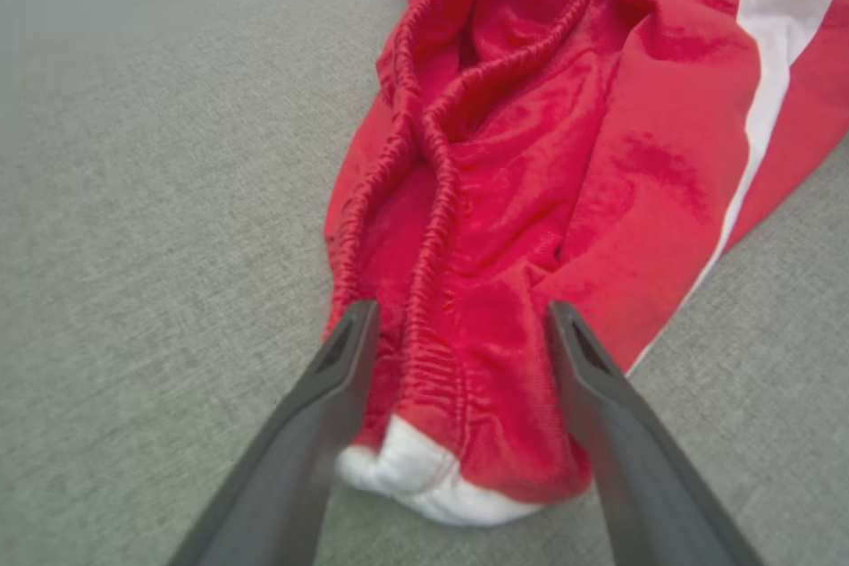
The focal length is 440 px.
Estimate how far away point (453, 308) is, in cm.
11.6
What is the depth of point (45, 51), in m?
0.20
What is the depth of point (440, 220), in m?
0.12
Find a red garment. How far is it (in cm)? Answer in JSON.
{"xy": [609, 110], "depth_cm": 14.4}
